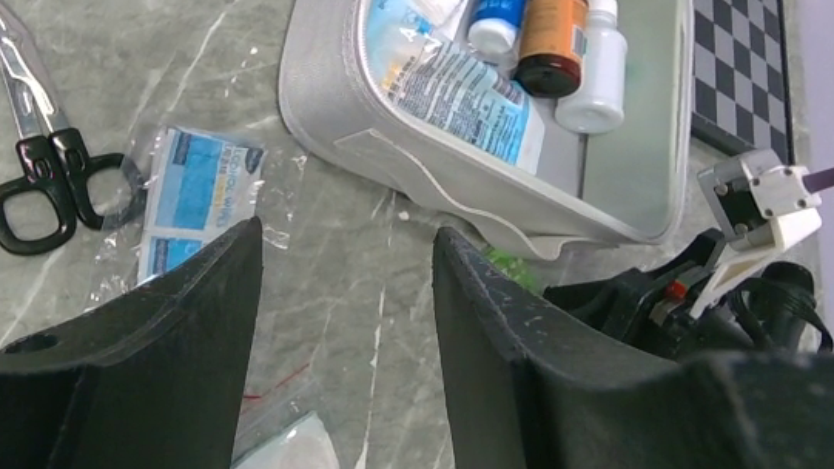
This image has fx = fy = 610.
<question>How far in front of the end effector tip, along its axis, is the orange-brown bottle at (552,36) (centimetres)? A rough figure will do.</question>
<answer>24cm in the pointing direction.</answer>
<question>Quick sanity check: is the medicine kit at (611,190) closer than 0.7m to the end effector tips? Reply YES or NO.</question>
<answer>YES</answer>
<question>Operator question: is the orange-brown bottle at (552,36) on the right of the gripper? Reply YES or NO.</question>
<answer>YES</answer>
